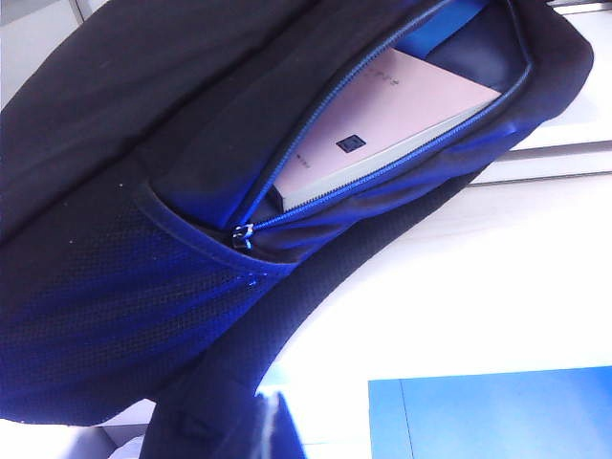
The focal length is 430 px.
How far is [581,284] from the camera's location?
288mm

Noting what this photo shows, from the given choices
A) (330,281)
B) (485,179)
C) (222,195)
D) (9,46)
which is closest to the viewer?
(222,195)

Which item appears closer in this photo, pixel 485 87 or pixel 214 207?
pixel 214 207

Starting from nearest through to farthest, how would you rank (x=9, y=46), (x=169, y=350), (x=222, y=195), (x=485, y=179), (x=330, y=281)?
1. (x=222, y=195)
2. (x=169, y=350)
3. (x=330, y=281)
4. (x=485, y=179)
5. (x=9, y=46)

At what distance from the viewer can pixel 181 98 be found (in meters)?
0.227

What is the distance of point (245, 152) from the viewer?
20.2 cm

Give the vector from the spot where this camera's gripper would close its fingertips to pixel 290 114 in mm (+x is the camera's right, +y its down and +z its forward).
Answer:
(-2, -91, 101)

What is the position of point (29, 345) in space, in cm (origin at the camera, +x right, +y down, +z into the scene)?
(-13.7, 5.5, 21.0)

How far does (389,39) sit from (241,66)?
77 mm

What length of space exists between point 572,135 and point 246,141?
27.1 cm

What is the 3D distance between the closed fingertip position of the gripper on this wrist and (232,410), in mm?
154

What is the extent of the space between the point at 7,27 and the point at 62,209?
0.448 meters

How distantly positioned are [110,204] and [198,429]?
0.405 ft

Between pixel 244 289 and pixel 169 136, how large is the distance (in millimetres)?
88

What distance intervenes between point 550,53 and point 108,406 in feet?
1.132

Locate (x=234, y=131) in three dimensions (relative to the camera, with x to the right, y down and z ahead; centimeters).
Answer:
(-3.8, -4.7, 20.6)

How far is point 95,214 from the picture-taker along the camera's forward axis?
8.36 inches

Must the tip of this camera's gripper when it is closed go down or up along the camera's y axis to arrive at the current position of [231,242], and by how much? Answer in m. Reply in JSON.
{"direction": "up", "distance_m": 0.032}

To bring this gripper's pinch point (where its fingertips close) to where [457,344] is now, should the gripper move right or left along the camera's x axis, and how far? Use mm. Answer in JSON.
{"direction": "right", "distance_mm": 96}

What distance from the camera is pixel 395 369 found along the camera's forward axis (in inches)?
10.51

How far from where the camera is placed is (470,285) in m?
0.296

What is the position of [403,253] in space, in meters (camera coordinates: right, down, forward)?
(0.067, 0.017, 0.325)

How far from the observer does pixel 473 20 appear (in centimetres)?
34.5

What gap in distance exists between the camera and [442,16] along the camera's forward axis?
0.355 meters

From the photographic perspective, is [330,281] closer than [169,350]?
No

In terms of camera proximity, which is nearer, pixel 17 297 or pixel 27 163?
pixel 17 297

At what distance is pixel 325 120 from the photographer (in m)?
0.301
